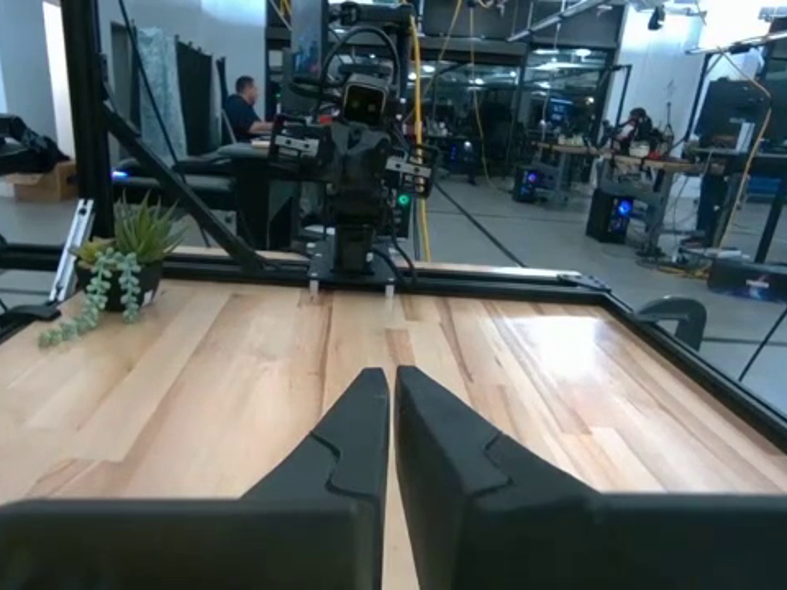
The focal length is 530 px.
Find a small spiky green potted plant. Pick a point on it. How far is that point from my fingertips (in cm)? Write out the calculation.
Where the fingertips would meet: pixel (392, 389), depth ≈ 10.9 cm
Small spiky green potted plant: pixel (118, 261), depth ≈ 59.9 cm
Ahead = object depth - fingertip depth = 59.9 - 10.9 = 49.0 cm
Right of the fingertips ≈ -26.2 cm
Down from the fingertips ≈ -6.1 cm
Total distance = √(ahead² + right² + down²) = √(49.0² + (-26.2)² + (-6.1)²) = 55.9 cm
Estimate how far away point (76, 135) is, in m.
0.694
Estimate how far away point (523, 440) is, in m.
0.432
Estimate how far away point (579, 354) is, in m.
0.602
